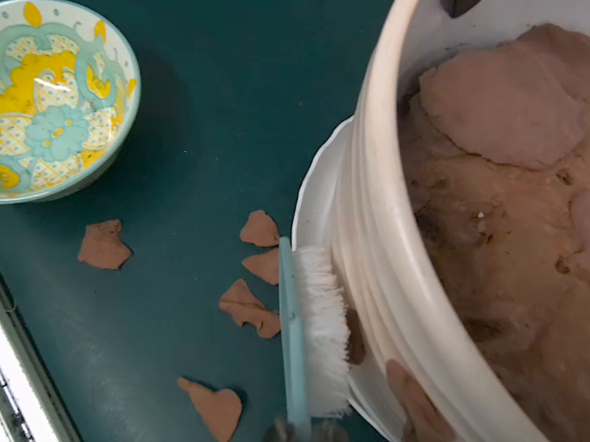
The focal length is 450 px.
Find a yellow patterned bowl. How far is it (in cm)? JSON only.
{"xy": [18, 91], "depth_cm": 30.1}
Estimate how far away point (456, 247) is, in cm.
16.9
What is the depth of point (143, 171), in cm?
30.2
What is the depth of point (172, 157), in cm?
30.7
